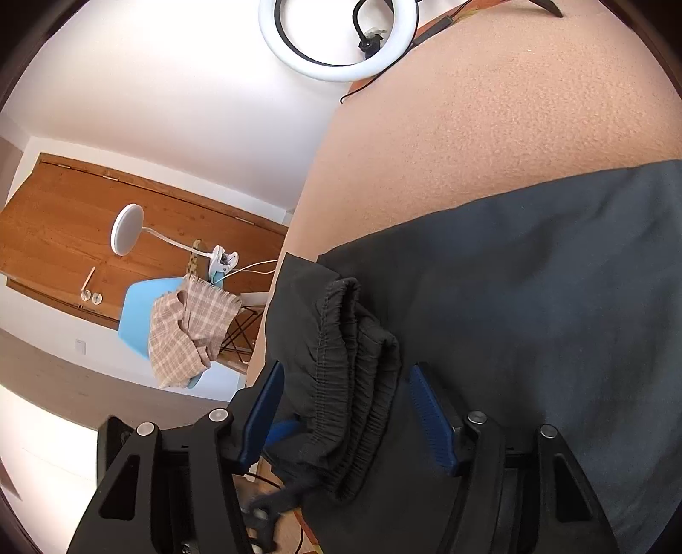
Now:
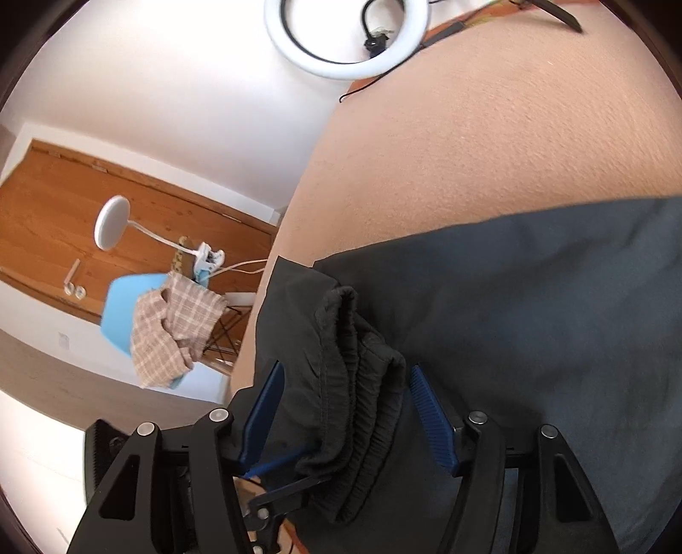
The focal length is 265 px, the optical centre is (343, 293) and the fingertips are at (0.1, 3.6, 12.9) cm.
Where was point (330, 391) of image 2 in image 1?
[328, 373]
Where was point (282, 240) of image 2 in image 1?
[290, 238]
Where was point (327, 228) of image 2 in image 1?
[330, 224]
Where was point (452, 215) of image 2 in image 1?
[438, 204]
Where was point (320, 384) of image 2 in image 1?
[317, 367]
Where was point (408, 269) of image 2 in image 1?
[399, 256]
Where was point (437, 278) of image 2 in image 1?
[423, 261]
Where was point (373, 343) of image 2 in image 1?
[368, 327]
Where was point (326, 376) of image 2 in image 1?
[324, 360]
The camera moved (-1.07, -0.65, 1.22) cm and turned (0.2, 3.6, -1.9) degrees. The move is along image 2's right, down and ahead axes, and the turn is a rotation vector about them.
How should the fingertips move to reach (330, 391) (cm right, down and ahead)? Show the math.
In image 1: (328, 373)
Lens distortion: too large to triangulate
Depth by eye ≈ 12.3 cm
Right of the camera ≈ -0.6 cm
Down from the camera ≈ 4.7 cm
Offset = (right, down, depth) − fingertips = (-0.6, 4.7, 12.3) − (0.1, 3.6, 12.9) = (-0.7, 1.1, -0.6) cm
Would the fingertips close on that exact spot? yes
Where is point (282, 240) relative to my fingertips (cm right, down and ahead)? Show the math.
In image 1: (290, 238)
Lens distortion: small
Corrected for the turn = (290, 238) rotated by (-0.2, -3.6, 1.9) degrees = (274, 236)
Parallax in x = 274 − 282 = -8 px, too small to triangulate
Depth by eye ≈ 30.2 cm
Right of the camera ≈ -7.2 cm
Down from the camera ≈ -6.4 cm
Offset = (right, down, depth) − fingertips = (-7.2, -6.4, 30.2) − (0.1, 3.6, 12.9) = (-7.3, -10.0, 17.3) cm
Would the fingertips close on that exact spot? no
